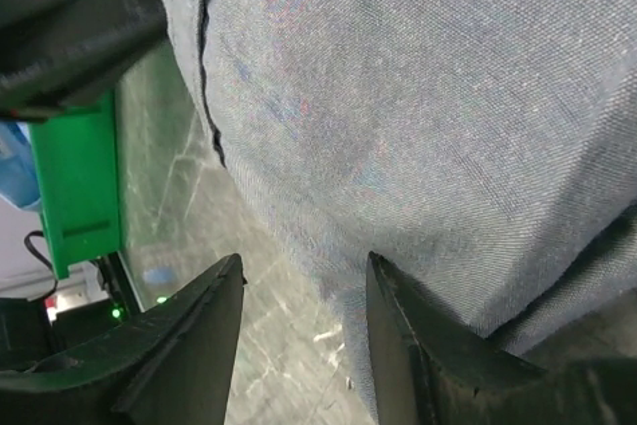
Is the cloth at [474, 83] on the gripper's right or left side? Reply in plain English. Going by the photo, right.
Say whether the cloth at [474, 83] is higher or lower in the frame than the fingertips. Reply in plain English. In the frame, the cloth at [474, 83] appears higher than the fingertips.
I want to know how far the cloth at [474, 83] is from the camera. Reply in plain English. The camera is 10.0 centimetres from the cloth at [474, 83].
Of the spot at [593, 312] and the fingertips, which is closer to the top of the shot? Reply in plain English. The fingertips are closer to the top edge than the spot at [593, 312].
